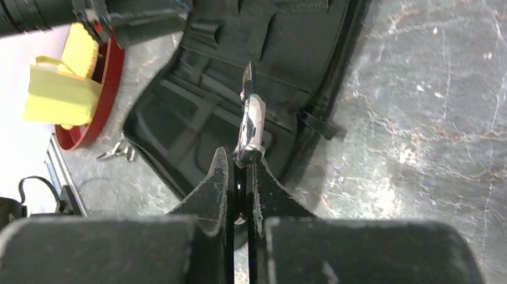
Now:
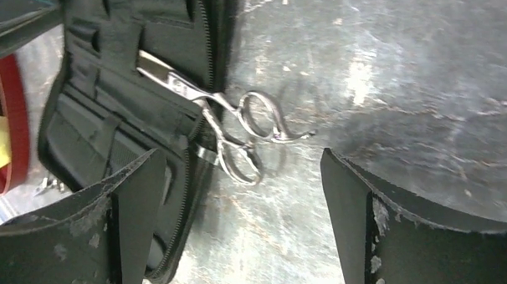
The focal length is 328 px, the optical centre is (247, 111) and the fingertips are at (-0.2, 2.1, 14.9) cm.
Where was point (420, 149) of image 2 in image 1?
out of view
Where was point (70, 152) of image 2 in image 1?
[158, 126]
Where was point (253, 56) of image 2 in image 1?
[386, 71]
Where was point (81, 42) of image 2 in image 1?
[201, 36]
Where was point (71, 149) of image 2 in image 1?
[160, 123]
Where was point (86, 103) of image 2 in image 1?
[188, 87]
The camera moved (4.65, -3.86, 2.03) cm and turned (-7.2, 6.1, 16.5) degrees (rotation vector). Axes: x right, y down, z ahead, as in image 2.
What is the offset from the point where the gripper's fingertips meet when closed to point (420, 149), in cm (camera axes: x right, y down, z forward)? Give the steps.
Match in image 1: out of view, so can't triangulate
Depth by eye ≈ 13.0 cm
Right of the camera = (x - centre x) × depth / focal length = (420 - 247) × 13.0 / 328 = 6.9 cm
Down from the camera = (y - centre y) × depth / focal length = (149 - 111) × 13.0 / 328 = 1.5 cm
From the fingertips = (right, down, depth) - fingertips = (6.9, 1.5, 13.0) - (-0.2, 2.1, 14.9) = (7.1, -0.6, -1.9) cm
Between the fingers? no
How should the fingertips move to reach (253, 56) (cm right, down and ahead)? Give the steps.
Match in image 1: (386, 71)
Lens distortion: small
Without the rotation = (386, 71) rotated by (7.2, -6.1, -16.5) degrees = (328, -2)
Disparity in x = 328 - 253 = 75 px
Pixels from centre = 328 - 247 = 81 px
Depth = (focal length × move right - pixels from centre × move ahead) / disparity = (328 × 4.65 - 81 × 2.03) / 75 = (1525.2 - 164.43) / 75 = 1360.77 / 75 = 18.1 cm
Right of the camera = (x - centre x) × depth / focal length = (253 - 247) × 18.1 / 328 = 0.3 cm
Down from the camera = (y - centre y) × depth / focal length = (56 - 111) × 18.1 / 328 = -3.0 cm
From the fingertips = (right, down, depth) - fingertips = (0.3, -3.0, 18.1) - (-0.2, 2.1, 14.9) = (0.5, -5.1, 3.2) cm
Between the fingers? no
